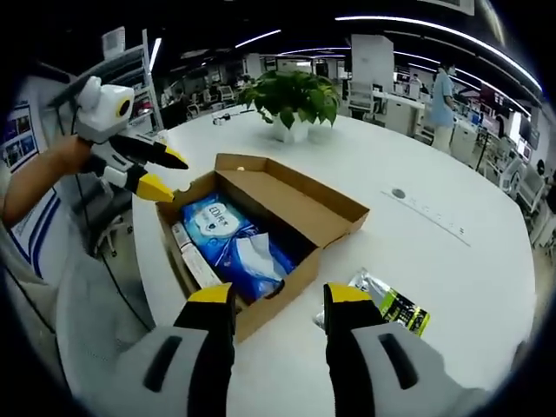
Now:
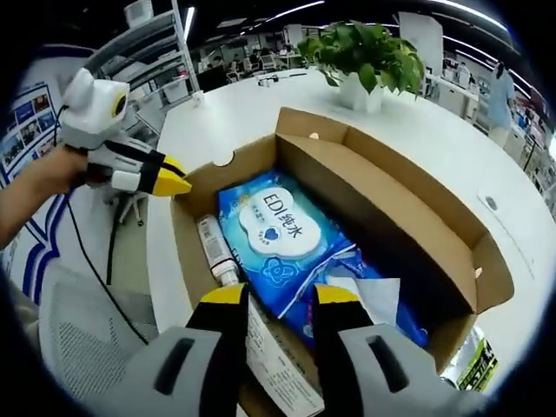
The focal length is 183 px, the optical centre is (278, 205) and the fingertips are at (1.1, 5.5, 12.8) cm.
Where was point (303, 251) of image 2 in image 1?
[228, 232]
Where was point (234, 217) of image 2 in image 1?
[192, 221]
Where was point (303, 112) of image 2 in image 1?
[232, 154]
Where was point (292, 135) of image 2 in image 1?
[225, 170]
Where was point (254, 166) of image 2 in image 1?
[203, 191]
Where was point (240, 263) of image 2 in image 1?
[195, 243]
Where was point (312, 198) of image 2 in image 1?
[236, 206]
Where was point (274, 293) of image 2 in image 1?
[213, 254]
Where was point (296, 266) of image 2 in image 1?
[225, 240]
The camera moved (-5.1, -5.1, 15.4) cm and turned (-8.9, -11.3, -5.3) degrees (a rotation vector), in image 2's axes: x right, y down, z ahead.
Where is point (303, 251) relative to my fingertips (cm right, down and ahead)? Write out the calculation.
Same point in image 1: (228, 232)
Lens distortion: small
Corrected for the turn = (228, 232) rotated by (8.9, 11.3, 5.3) degrees = (265, 200)
Parallax in y = 200 - 251 = -51 px
Pixels from centre = 200 - 205 = -5 px
Depth = (focal length · move down - pixels from centre · move ahead) / parallax = (183 · (-5.1) - (-5) · 15.4) / (-51) = (-933.3 - (-77)) / (-51) = -856.3 / (-51) = 16.8 cm
Right of the camera ≈ 2.3 cm
Down from the camera ≈ 4.4 cm
From the fingertips = (right, down, depth) - fingertips = (2.3, 4.4, 16.8) - (1.1, 5.5, 12.8) = (1.2, -1.1, 4.0) cm
Would closing now pinch that exact spot? no
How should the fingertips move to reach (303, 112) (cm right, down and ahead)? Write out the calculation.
Same point in image 1: (232, 154)
Lens distortion: too large to triangulate
Estimated depth ≈ 23.6 cm
Right of the camera ≈ 3.5 cm
Down from the camera ≈ -13.2 cm
From the fingertips = (right, down, depth) - fingertips = (3.5, -13.2, 23.6) - (1.1, 5.5, 12.8) = (2.4, -18.7, 10.8) cm
Would closing now pinch that exact spot? no
